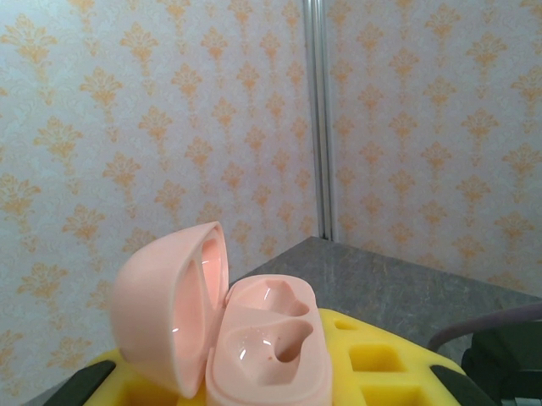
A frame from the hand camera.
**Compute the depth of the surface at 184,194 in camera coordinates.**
600 millimetres.

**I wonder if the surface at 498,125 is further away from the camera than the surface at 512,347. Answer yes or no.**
Yes.

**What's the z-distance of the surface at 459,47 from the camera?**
586 millimetres.

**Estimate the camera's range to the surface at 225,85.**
627 millimetres.

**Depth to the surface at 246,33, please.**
642 millimetres.

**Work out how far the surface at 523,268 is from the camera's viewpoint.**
617 millimetres.

